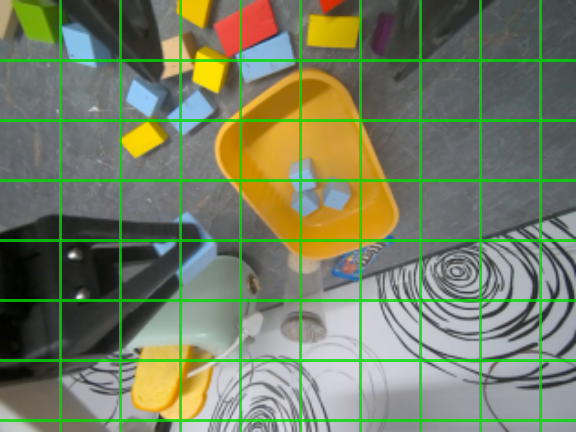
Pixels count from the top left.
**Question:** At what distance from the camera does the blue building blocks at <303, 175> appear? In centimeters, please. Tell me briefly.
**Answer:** That's 33 centimetres.

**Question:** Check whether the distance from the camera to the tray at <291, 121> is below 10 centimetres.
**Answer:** Nope.

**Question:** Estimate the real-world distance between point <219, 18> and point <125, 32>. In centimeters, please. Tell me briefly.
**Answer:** Best guess: 23 centimetres.

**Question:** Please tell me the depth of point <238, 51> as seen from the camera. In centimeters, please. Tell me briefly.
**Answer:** I'd say 25 centimetres.

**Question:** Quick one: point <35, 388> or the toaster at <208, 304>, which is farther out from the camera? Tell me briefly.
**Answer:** The toaster at <208, 304> sits farther back.

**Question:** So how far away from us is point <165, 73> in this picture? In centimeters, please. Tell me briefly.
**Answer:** The camera is 26 centimetres from point <165, 73>.

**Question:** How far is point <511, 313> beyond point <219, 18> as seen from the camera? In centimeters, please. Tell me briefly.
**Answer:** About 15 centimetres further away.

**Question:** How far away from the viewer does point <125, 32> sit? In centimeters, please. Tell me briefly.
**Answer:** Point <125, 32> sits about 7 centimetres away.

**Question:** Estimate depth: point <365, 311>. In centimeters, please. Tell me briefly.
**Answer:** Approximately 53 centimetres.

